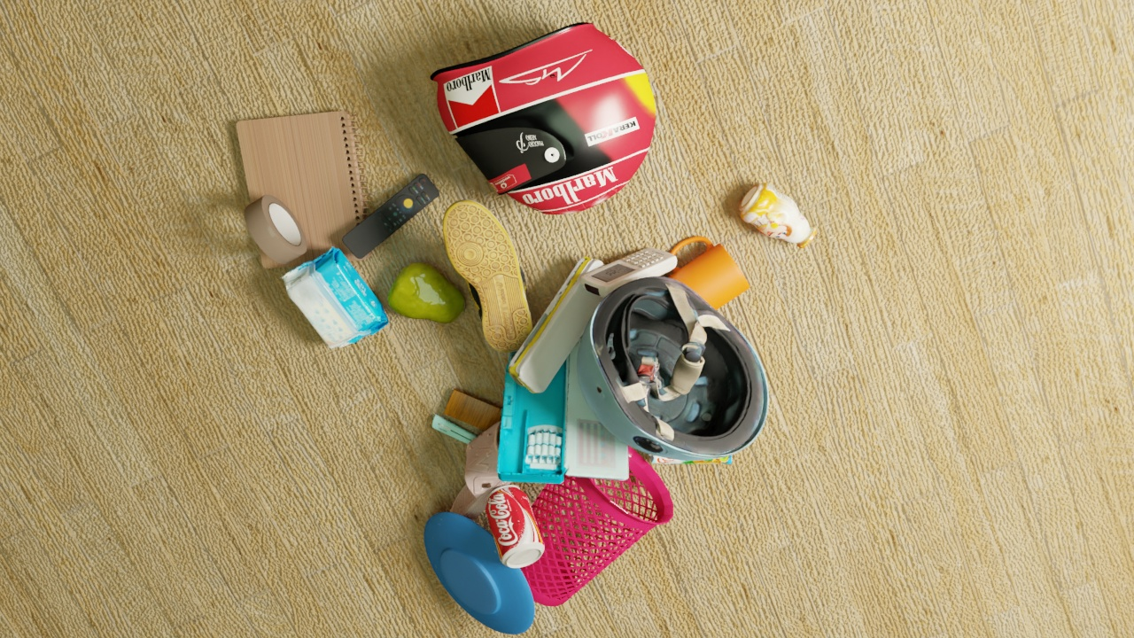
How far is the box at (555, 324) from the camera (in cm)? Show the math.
Edge pixels: (602, 262), (520, 384)
True size across the line of sight ≈ 20.7 cm
Size in the image = sqrt((602 - 520)^2 + (384 - 262)^2) = 147 px
Focal length ≈ 810 px
Distance from the camera = focal length * true size / size in the image = 810 * 20.7 / 147 = 114.1 cm
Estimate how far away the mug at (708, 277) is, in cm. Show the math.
Edge pixels: (673, 245), (742, 293)
True size across the line of sight ≈ 12.0 cm
Size in the image = sqrt((742 - 673)^2 + (293 - 245)^2) = 84 px
Distance from the camera = focal length * true size / size in the image = 810 * 12.0 / 84 = 115.7 cm
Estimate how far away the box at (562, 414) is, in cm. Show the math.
Edge pixels: (498, 447), (629, 447)
True size across the line of sight ≈ 18.5 cm
Size in the image = 629 - 498 = 131 px
Distance from the camera = focal length * true size / size in the image = 810 * 18.5 / 131 = 114.4 cm
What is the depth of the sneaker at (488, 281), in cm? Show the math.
Edge pixels: (453, 203), (518, 348)
True size across the line of sight ≈ 21.9 cm
Size in the image = sqrt((518 - 453)^2 + (348 - 203)^2) = 159 px
Distance from the camera = focal length * true size / size in the image = 810 * 21.9 / 159 = 111.6 cm
